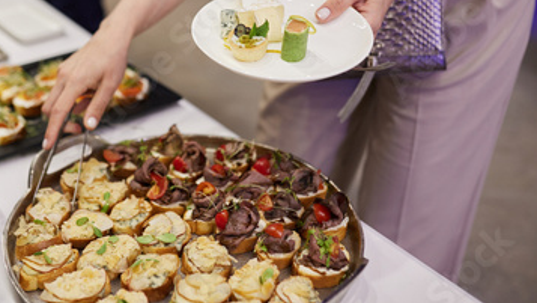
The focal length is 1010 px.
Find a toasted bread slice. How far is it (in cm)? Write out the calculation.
Pixel: (110, 255)
Edge pixels: (78, 261), (140, 249)
Apparent span = √((140 - 78)² + (261 - 249)²) = 63 px
Real span ≈ 6.8 cm
Depth = focal length · real span / apparent span = 1010 · 6.8 / 63 = 109.0 cm
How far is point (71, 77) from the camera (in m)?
1.210
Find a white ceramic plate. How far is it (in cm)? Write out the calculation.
Pixel: (322, 44)
Edge pixels: (191, 32), (372, 44)
Apparent span = √((372 - 191)² + (44 - 32)²) = 181 px
Real span ≈ 18.4 cm
Depth = focal length · real span / apparent span = 1010 · 18.4 / 181 = 102.7 cm
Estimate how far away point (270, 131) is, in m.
1.493
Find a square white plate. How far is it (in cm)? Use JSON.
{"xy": [27, 23], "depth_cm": 171.7}
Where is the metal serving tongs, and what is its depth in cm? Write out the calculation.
Pixel: (53, 149)
Edge pixels: (32, 202), (89, 94)
Apparent span = √((89 - 32)² + (202 - 94)²) = 122 px
Real span ≈ 14.5 cm
Depth = focal length · real span / apparent span = 1010 · 14.5 / 122 = 120.0 cm
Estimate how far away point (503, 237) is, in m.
2.034
